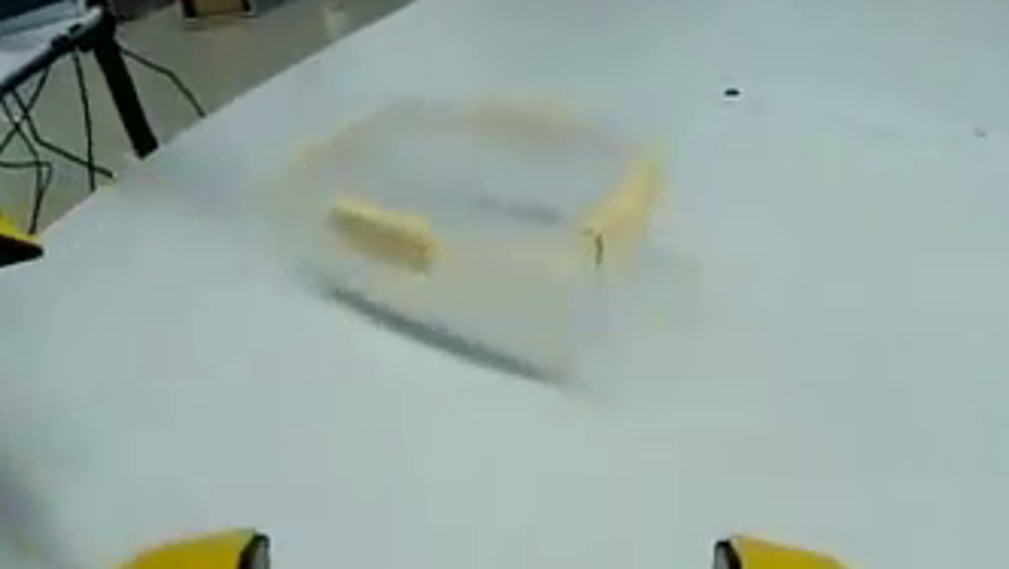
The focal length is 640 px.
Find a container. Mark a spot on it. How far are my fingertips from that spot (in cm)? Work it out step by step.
Where the fingertips would meet: at (535, 497), depth ≈ 12.8 cm
Container: at (393, 229), depth ≈ 27.3 cm
Ahead = object depth - fingertip depth = 27.3 - 12.8 = 14.5 cm
Right of the fingertips ≈ -5.0 cm
Down from the fingertips ≈ -5.8 cm
Total distance = √(ahead² + right² + down²) = √(14.5² + (-5.0)² + (-5.8)²) = 16.4 cm
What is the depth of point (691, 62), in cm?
54.1
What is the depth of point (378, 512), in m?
0.233
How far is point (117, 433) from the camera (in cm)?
28.4
